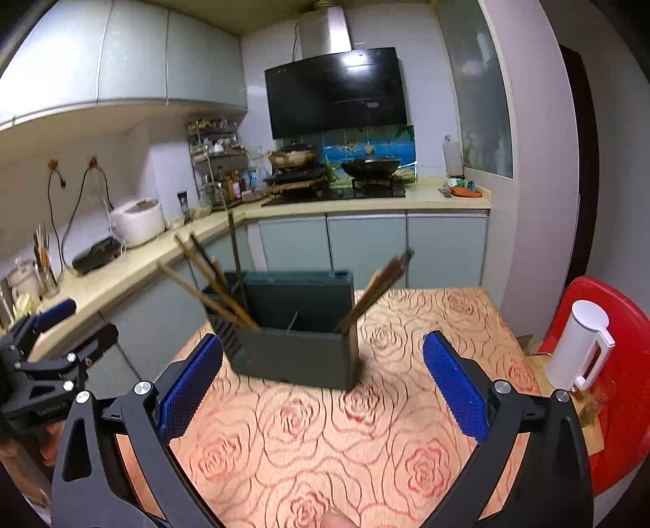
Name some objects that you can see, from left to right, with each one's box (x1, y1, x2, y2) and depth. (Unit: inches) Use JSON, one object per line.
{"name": "white rice cooker", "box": [109, 198, 165, 248], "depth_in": 35.1}
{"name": "wooden chopsticks", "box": [174, 235, 259, 328], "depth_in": 11.7}
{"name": "metal spice rack", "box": [186, 120, 248, 208], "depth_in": 52.5}
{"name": "dark green utensil holder", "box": [206, 272, 358, 390], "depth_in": 13.2}
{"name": "black television", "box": [265, 48, 407, 139], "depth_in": 46.5}
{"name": "cooking pot", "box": [269, 142, 319, 170], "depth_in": 48.2}
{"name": "wooden chopsticks", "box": [333, 249, 414, 334], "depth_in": 8.7}
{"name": "cooking pot", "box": [341, 157, 401, 181], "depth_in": 44.7}

